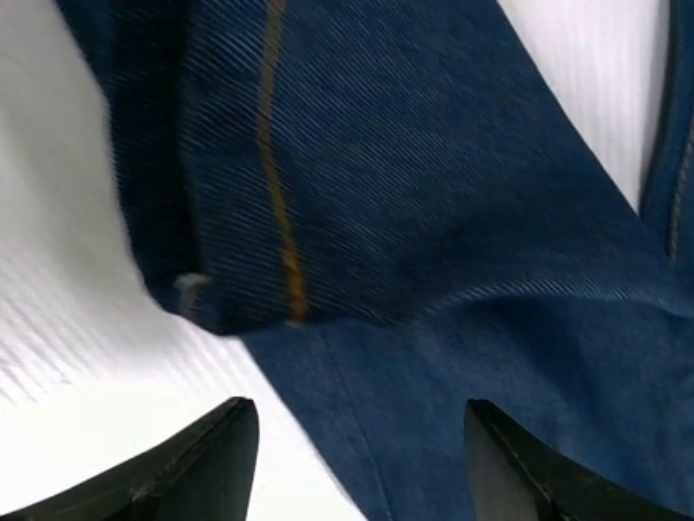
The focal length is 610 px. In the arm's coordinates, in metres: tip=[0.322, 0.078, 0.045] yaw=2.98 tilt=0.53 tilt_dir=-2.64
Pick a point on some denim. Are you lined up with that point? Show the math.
Denim: pixel (674, 377)
Spot straight below the gripper: (318, 350)
Offset right in the picture ~ 0.137 m
Offset up in the picture ~ -0.044 m
Picture right, in the arm's axes = (cos(yaw), sin(yaw)) = (cos(2.98), sin(2.98)) = (-0.987, 0.161)
Picture up, in the arm's axes = (-sin(yaw), cos(yaw)) = (-0.161, -0.987)
Move = offset right * picture right + offset up * picture up = 0.137 * (-0.987, 0.161) + (-0.044) * (-0.161, -0.987) = (-0.128, 0.065) m
New position = tip + move = (0.322, 0.078) + (-0.128, 0.065) = (0.194, 0.143) m
Distance to move = sqrt((-0.128)**2 + 0.065**2) = 0.144 m
Lined up (within 0.02 m)? 0.144 >= 0.02, so no
